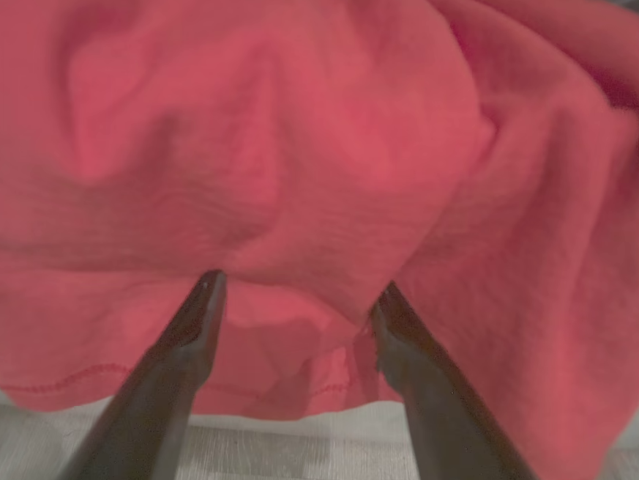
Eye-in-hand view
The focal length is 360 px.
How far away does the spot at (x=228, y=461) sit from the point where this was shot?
Estimated at 13.0 inches.
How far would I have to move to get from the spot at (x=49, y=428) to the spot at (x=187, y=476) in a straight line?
Just about 5.4 inches.
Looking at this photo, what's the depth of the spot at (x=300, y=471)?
Roughly 13.3 inches from the viewpoint.
